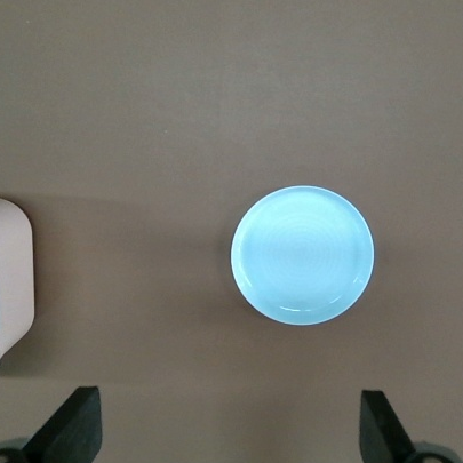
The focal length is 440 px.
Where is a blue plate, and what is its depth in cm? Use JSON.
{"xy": [303, 254], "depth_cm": 58.7}
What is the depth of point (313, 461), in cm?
64.6
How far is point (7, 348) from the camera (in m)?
0.517
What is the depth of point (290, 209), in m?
0.574
